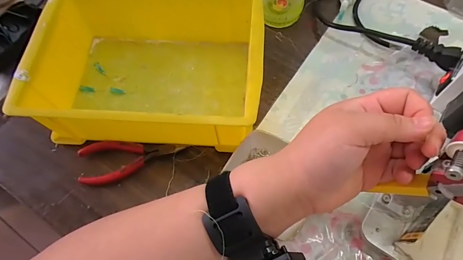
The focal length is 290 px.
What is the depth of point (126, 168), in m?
0.321
